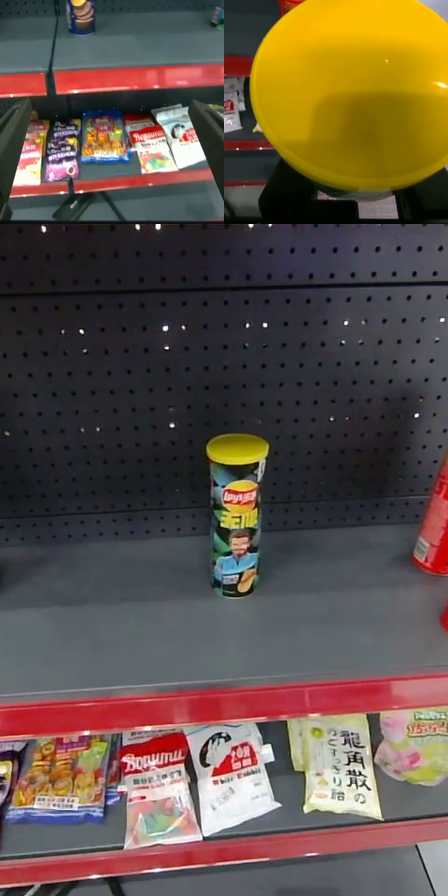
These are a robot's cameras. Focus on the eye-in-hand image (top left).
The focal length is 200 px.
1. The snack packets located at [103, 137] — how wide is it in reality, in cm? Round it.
15 cm
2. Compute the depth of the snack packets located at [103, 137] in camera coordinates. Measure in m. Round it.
0.72 m
